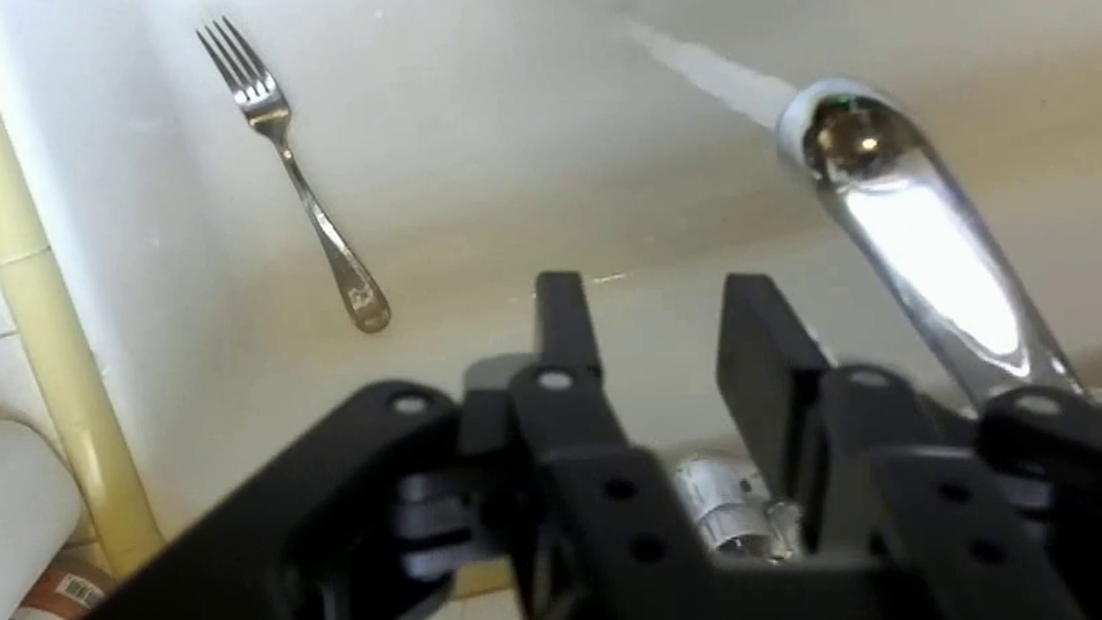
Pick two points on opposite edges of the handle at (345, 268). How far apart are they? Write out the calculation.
Physical size ≈ 12.8 cm
Opposite edges: (280, 155), (381, 331)
Apparent size = √((381 - 280)² + (331 - 155)²) = 203 px
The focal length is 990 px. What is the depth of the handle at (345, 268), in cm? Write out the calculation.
Depth = focal length · physical size / apparent size = 990 · 12.8 / 203 = 62.4 cm
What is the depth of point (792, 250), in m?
0.62
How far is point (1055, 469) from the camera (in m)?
0.11
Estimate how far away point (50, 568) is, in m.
0.46
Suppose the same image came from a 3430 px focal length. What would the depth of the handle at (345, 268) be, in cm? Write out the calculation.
Depth = focal length · physical size / apparent size = 3430 · 12.8 / 203 = 216.3 cm
